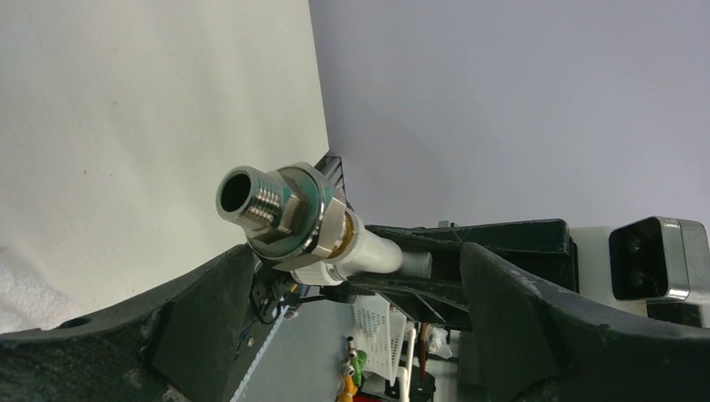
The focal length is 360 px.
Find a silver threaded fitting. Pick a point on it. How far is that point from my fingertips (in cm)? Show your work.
Where the fingertips would meet: pixel (355, 247), depth: about 14.9 cm
Silver threaded fitting: pixel (249, 194), depth: about 13.9 cm
Ahead = object depth - fingertip depth = 13.9 - 14.9 = -1.0 cm
Right of the fingertips: about -4.1 cm
Down from the fingertips: about -2.2 cm
Straight-line distance = sqrt(ahead^2 + right^2 + down^2) = sqrt((-1.0)^2 + (-4.1)^2 + (-2.2)^2) = 4.8 cm
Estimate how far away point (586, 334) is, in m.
0.065
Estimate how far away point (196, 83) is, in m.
0.370
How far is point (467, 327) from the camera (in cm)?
24.1
